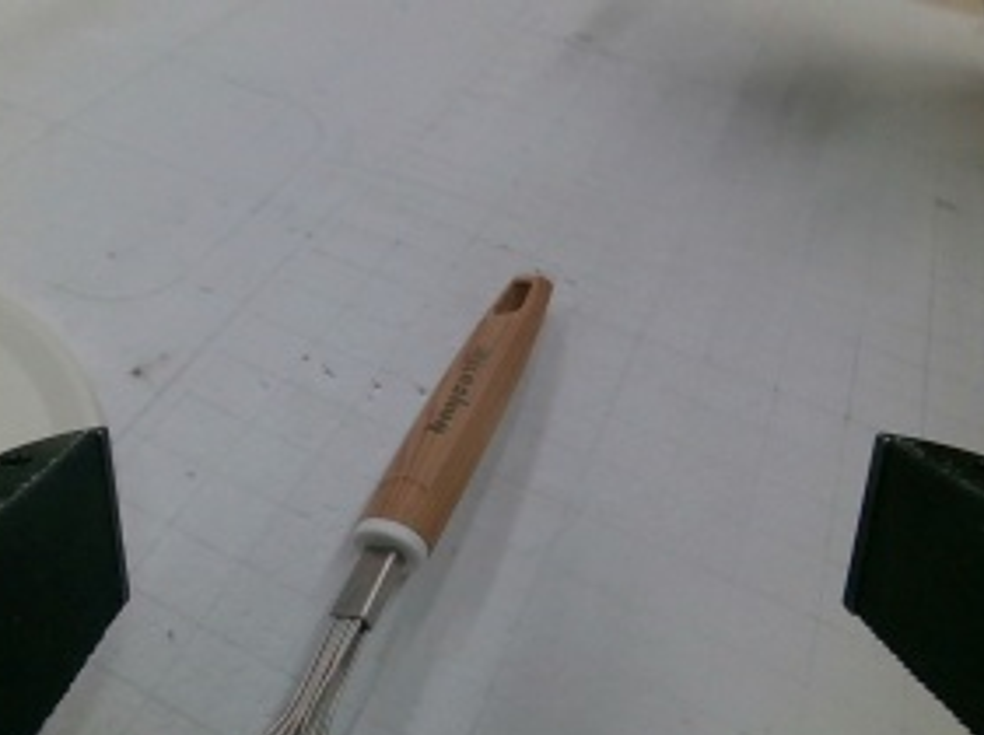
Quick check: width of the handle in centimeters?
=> Approx. 2.1 centimetres.
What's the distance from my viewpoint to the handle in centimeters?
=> Approx. 19.7 centimetres.
